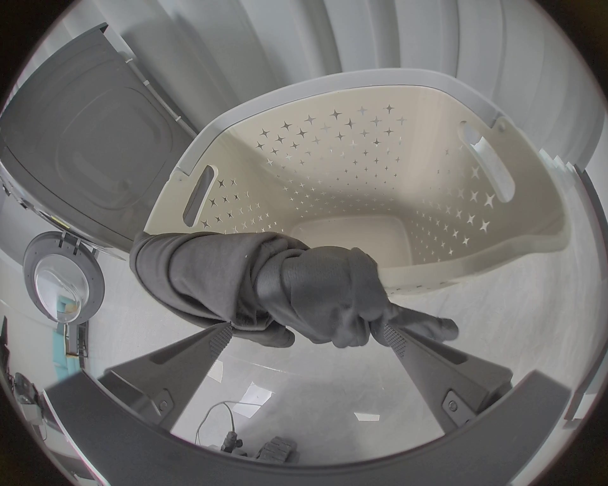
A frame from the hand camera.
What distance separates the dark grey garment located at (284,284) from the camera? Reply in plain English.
That's 99 millimetres.
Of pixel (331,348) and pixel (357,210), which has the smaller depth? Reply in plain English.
Pixel (331,348) is in front.
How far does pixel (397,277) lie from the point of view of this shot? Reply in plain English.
Pixel (397,277) sits about 90 millimetres away.
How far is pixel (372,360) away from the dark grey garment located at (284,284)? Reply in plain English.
That's roughly 360 millimetres.
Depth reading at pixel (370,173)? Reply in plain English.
I'd estimate 306 millimetres.
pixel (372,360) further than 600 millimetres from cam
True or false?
False
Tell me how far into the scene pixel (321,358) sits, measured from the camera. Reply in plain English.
It's about 342 millimetres away.
